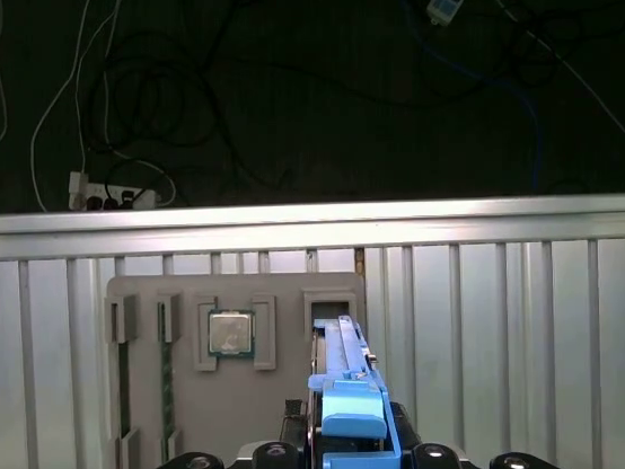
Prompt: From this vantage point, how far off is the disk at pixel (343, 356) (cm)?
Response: 17.6

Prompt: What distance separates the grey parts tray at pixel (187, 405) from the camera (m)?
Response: 0.359

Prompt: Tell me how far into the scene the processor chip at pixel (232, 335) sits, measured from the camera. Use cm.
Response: 35.0

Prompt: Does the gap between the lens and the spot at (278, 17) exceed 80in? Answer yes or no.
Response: No.

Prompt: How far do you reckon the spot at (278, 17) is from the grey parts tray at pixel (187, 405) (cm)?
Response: 113.0

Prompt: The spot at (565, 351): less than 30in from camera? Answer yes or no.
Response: Yes.

